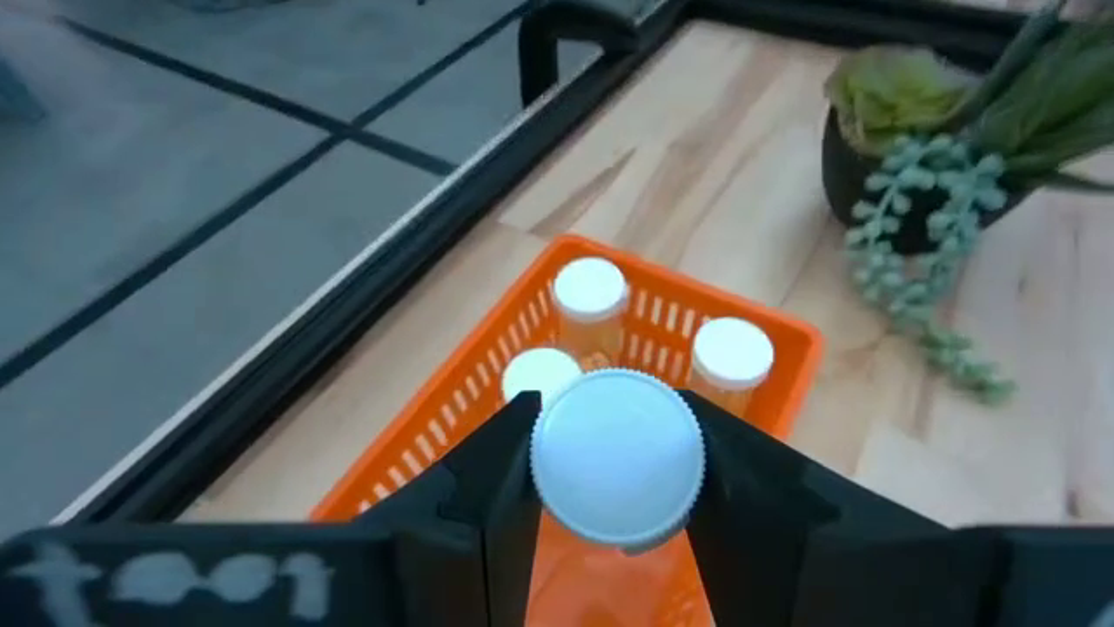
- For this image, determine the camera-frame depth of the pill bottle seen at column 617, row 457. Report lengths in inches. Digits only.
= 3.3
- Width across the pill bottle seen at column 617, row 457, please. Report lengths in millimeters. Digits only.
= 26
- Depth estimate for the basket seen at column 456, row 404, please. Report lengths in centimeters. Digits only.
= 20.4
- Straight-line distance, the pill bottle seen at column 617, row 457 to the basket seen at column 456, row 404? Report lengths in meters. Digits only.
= 0.129
